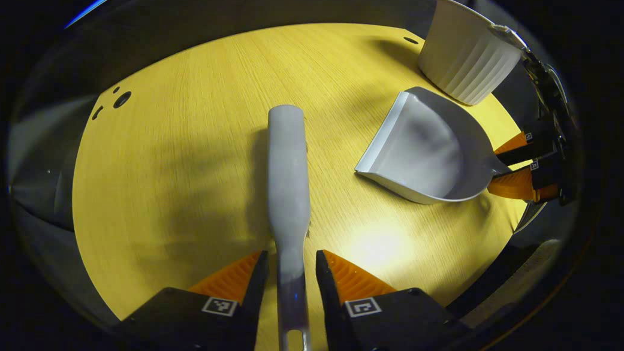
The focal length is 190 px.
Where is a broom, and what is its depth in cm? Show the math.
Pixel: (288, 179)
Endpoints: (272, 233), (307, 233)
Size in pixels = 307 - 272 = 35 px
Actual size ≈ 2.6 cm
Depth = focal length * actual size / size in pixels = 190 * 2.6 / 35 = 14.1 cm
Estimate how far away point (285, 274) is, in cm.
11.8
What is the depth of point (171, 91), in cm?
25.6
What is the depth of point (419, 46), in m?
0.364
